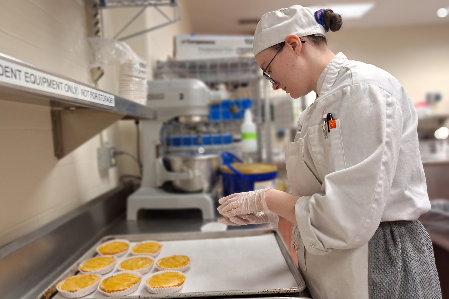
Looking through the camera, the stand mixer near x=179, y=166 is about 196.1 cm away.
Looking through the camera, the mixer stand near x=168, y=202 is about 194.8 cm away.
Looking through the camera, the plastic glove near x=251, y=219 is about 129.9 cm away.
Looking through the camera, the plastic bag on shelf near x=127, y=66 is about 159.1 cm away.
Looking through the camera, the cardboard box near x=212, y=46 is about 284.2 cm away.
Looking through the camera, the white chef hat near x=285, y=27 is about 115.0 cm away.
